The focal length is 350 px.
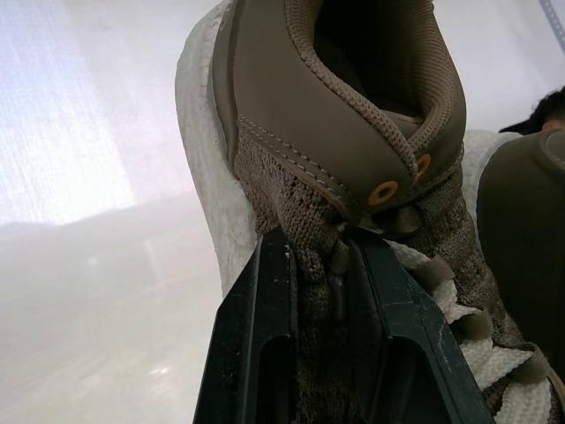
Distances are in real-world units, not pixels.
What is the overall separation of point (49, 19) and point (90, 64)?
3.01 inches

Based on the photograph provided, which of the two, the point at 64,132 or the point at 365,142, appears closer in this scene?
the point at 365,142

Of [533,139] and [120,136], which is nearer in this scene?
[533,139]

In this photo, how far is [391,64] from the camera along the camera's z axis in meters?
0.10

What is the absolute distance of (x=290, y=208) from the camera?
2.99 inches

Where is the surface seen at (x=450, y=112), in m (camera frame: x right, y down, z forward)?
(0.040, -0.023, 0.084)

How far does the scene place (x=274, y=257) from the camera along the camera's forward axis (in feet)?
0.25

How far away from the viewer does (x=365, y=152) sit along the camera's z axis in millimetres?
77

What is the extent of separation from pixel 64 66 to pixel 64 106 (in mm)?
58

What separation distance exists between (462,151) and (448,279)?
0.111 ft

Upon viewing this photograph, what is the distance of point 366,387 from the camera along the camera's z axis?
70 millimetres

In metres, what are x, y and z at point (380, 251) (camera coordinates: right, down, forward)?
(0.021, 0.009, 0.077)

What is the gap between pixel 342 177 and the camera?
7.7 centimetres

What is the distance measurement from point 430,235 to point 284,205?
0.04m

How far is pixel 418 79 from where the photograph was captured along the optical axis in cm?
9.5

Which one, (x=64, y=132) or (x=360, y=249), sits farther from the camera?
(x=64, y=132)

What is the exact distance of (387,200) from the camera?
0.260 feet

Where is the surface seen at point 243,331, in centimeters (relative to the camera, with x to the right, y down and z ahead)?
(-0.8, 2.3, 6.4)

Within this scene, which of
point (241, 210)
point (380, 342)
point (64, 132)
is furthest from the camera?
point (64, 132)

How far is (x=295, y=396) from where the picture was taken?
60 mm

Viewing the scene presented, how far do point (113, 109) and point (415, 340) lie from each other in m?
0.55

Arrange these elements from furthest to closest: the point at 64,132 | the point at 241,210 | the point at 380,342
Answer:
the point at 64,132, the point at 241,210, the point at 380,342

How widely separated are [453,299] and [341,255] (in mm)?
34
